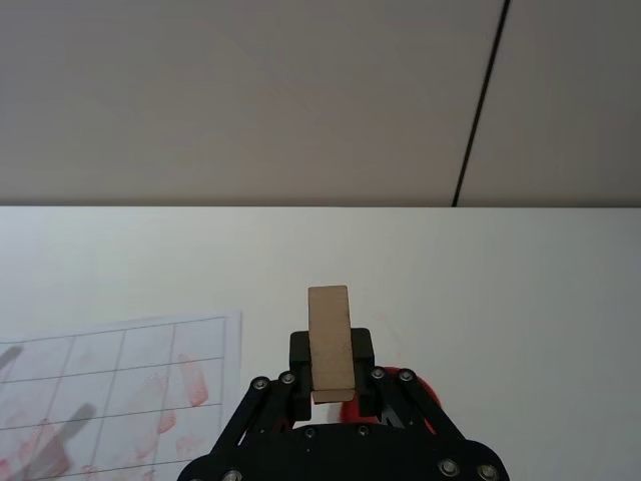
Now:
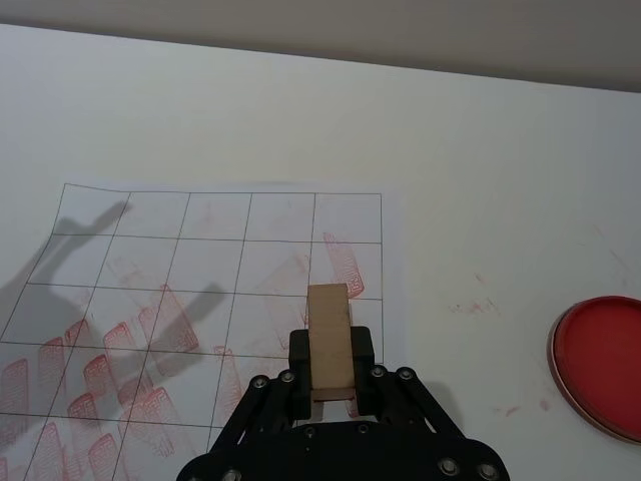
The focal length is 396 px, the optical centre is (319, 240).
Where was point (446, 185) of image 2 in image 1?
[273, 305]
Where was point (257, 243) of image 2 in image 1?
[126, 370]
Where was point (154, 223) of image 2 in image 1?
[42, 366]
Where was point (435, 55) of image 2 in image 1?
[275, 202]
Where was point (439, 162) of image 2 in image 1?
[269, 287]
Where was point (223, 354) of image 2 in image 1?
[89, 471]
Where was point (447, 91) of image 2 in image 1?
[278, 231]
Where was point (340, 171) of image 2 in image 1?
[194, 304]
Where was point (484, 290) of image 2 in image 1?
hidden
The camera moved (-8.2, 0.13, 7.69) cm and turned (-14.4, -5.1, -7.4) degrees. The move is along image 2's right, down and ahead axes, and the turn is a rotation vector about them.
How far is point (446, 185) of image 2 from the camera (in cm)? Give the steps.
Same point in image 1: (273, 305)
Lens distortion: small
Corrected for the turn = (273, 305) rotated by (14.4, 5.1, 7.4) degrees = (307, 201)
Shift in x = 307 − 446 = -139 px
Pixels from centre = 307 − 319 = -12 px
Depth = (focal length × move right − pixels from centre × move ahead) / shift = (396 × (-8.2) − (-12) × 7.69) / (-139) = (-3247.2 − (-92.28)) / (-139) = -3154.92 / (-139) = 22.7 cm
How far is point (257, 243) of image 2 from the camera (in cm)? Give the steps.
Same point in image 1: (126, 370)
Lens distortion: small
Corrected for the turn = (126, 370) rotated by (14.4, 5.1, 7.4) degrees = (167, 242)
Shift in x = 167 − 257 = -90 px
Pixels from centre = 167 − 319 = -152 px
Depth = (focal length × move right − pixels from centre × move ahead) / shift = (396 × (-8.2) − (-152) × 7.69) / (-90) = (-3247.2 − (-1168.88)) / (-90) = -2078.32 / (-90) = 23.1 cm
